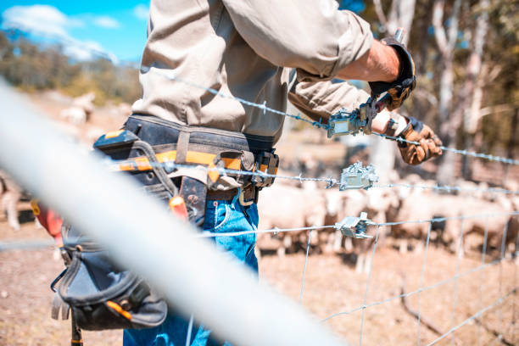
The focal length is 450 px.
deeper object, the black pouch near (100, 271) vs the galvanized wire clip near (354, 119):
galvanized wire clip
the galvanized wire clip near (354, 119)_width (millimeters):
80
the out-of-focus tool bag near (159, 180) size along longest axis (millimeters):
497
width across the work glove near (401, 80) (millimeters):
102
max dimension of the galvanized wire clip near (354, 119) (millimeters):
131
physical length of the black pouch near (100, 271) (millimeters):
377
